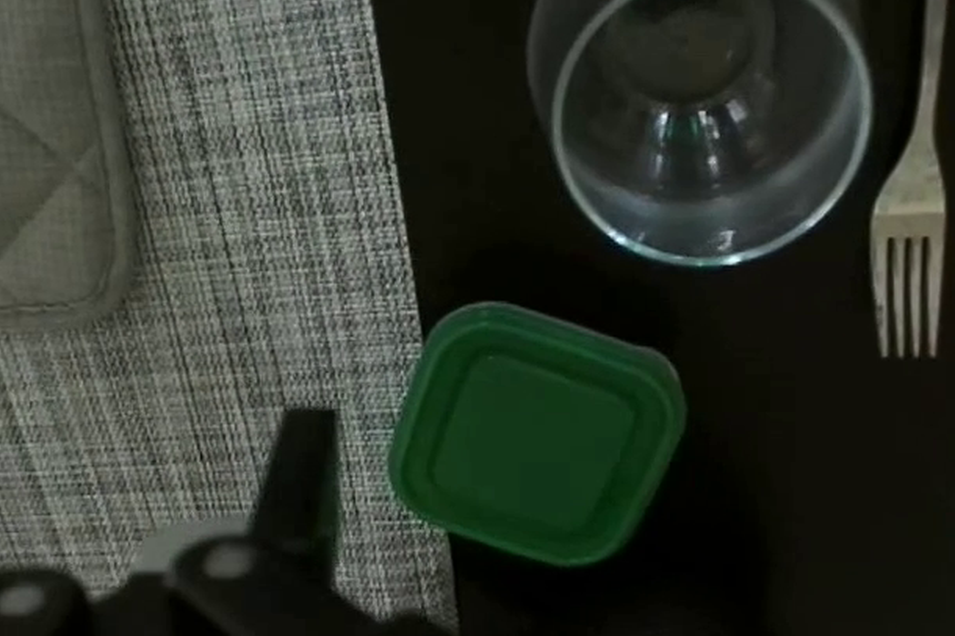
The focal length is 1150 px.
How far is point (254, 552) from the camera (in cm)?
11.7
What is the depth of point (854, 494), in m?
0.422
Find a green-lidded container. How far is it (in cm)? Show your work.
Location: (536, 434)
Endpoints: (406, 393), (662, 480)
Size in pixels = √((662 − 406)² + (480 − 393)²) = 270 px
True size ≈ 9.1 cm
Depth = focal length × true size / size in pixels = 1150 × 9.1 / 270 = 38.8 cm
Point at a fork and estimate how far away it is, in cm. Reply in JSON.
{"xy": [918, 185], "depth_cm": 36.5}
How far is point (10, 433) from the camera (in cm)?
46.7
